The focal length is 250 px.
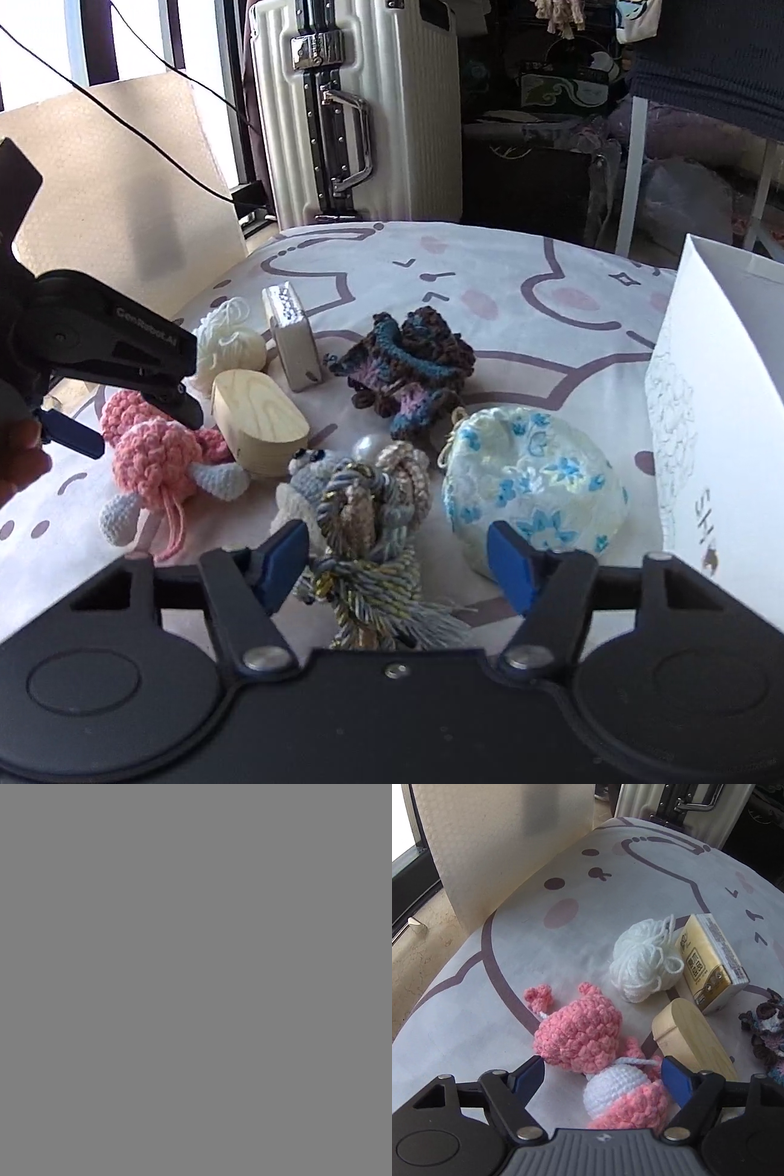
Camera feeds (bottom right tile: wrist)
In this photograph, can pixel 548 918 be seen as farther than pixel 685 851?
No

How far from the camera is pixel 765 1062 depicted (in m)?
0.172

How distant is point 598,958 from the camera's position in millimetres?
224

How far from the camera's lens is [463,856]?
0.204m

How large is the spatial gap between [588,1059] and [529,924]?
15.4cm

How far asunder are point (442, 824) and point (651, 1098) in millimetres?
270

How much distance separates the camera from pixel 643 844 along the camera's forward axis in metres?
0.343

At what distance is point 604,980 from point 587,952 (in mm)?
32

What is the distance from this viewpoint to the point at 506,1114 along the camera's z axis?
0.067 m

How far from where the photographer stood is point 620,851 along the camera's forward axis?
324 millimetres

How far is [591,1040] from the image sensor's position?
146 mm

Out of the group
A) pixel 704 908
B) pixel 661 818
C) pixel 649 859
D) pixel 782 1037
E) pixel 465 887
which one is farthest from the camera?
pixel 661 818

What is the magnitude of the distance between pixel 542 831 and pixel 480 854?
4.20 inches

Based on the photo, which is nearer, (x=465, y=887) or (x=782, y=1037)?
(x=782, y=1037)

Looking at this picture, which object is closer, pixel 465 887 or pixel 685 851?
pixel 465 887

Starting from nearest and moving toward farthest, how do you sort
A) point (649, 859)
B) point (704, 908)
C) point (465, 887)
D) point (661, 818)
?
1. point (465, 887)
2. point (704, 908)
3. point (649, 859)
4. point (661, 818)

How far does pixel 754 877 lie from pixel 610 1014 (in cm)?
38.0

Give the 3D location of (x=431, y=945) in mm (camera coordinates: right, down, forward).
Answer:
(-208, -50, 283)

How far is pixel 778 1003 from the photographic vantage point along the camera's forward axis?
0.595ft

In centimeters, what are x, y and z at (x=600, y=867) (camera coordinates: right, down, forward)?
(1.5, -14.5, 29.8)

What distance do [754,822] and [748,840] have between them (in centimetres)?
7.2

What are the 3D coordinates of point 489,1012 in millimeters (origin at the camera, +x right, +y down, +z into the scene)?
(-80, 25, 191)

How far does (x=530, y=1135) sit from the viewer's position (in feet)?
0.185
